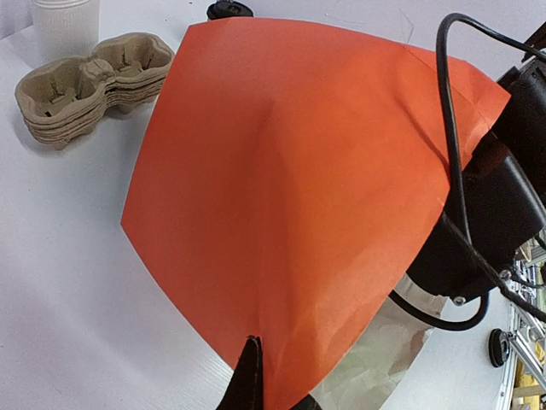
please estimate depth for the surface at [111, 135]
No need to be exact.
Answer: 14 inches.
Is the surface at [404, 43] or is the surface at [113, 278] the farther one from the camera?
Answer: The surface at [404, 43].
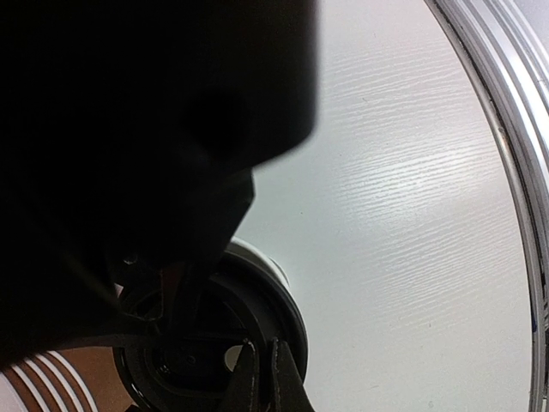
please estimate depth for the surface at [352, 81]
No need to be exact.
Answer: 9 inches.
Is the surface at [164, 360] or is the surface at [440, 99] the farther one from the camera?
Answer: The surface at [440, 99].
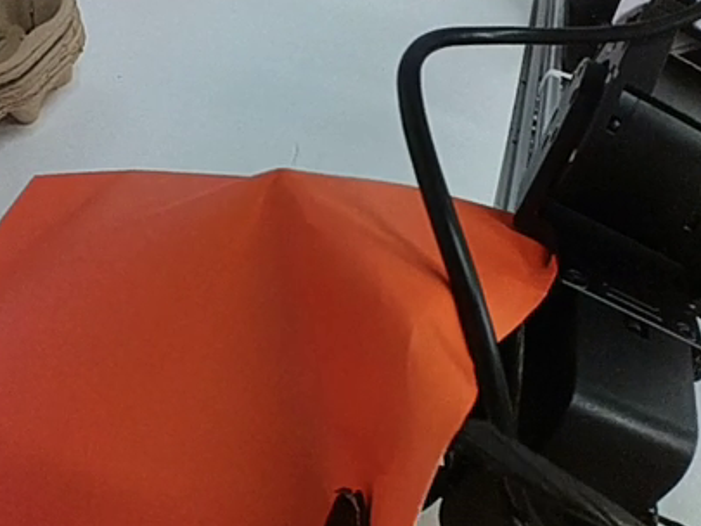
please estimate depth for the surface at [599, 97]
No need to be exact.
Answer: 6 inches.
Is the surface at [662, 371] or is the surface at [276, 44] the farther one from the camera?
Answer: The surface at [276, 44].
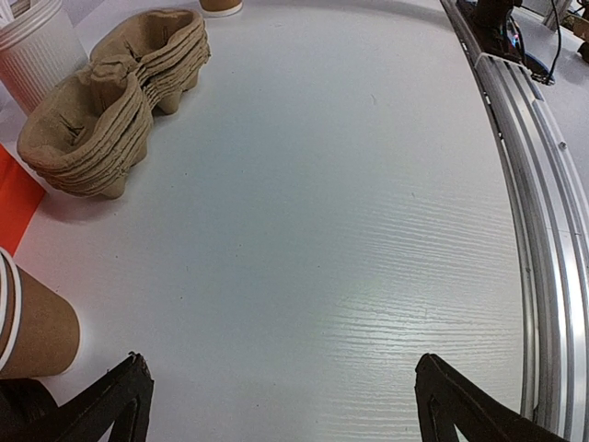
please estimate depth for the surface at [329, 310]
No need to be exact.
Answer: 8 inches.
